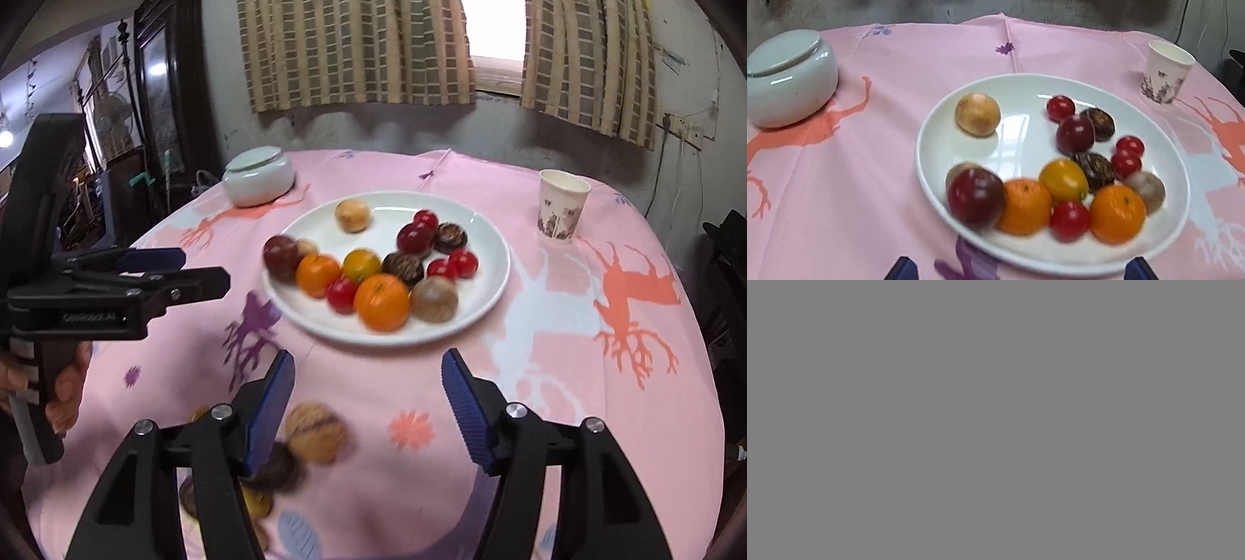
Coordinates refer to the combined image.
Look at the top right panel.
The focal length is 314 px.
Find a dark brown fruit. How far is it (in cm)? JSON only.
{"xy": [1094, 170], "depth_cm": 26.7}
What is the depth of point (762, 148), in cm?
26.1
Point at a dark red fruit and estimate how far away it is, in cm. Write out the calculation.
Pixel: (975, 194)
Edge pixels: (950, 184), (1003, 210)
Span in pixels = sqrt((1003 - 950)^2 + (210 - 184)^2) = 59 px
Real span: about 3.8 cm
Depth = focal length * real span / span in pixels = 314 * 3.8 / 59 = 20.2 cm
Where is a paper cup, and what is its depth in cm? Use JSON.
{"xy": [1169, 71], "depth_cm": 36.5}
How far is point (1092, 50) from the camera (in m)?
0.48
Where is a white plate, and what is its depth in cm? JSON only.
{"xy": [930, 137], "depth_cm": 27.3}
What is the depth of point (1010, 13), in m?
0.92
